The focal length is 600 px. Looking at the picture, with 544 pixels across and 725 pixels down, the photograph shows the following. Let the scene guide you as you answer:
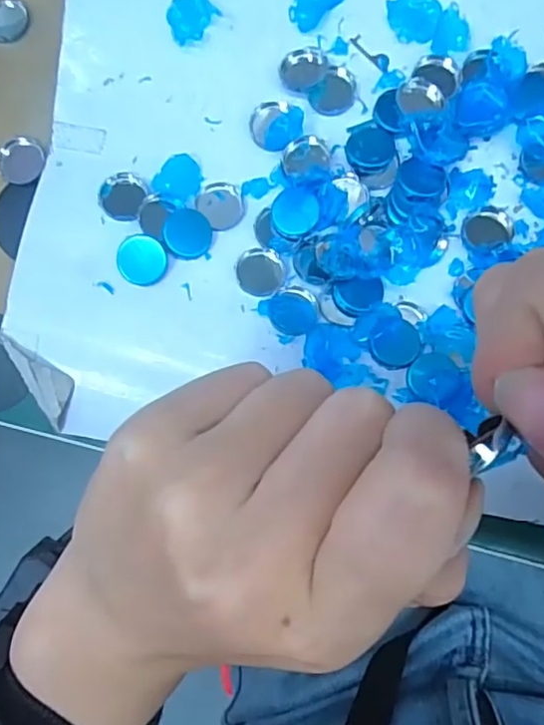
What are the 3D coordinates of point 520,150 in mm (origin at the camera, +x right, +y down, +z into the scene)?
(94, -80, 235)

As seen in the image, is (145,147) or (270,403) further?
(145,147)

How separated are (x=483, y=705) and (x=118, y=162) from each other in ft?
1.10

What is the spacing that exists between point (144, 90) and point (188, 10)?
34 mm

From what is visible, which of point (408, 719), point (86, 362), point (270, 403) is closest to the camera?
point (270, 403)

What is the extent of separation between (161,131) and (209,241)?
50 mm

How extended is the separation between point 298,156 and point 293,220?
26mm

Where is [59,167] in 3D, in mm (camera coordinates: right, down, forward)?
(-83, -76, 233)

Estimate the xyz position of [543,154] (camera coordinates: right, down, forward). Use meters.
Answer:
(0.102, -0.078, 0.234)

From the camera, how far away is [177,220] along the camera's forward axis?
227mm

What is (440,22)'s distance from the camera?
0.24 metres

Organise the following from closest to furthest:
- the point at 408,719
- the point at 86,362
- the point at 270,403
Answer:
the point at 270,403, the point at 86,362, the point at 408,719

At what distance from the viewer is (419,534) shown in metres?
0.09

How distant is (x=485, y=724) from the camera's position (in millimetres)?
322

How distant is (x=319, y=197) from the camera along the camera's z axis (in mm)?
229

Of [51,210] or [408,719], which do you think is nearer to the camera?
[51,210]

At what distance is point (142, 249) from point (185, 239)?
0.056 feet

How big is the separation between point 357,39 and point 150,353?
0.483ft

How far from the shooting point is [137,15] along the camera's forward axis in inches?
9.15

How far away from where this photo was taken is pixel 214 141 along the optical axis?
0.24 m

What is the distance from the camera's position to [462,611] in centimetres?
36.6

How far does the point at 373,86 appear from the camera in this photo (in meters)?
0.24

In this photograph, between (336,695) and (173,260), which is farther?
(336,695)
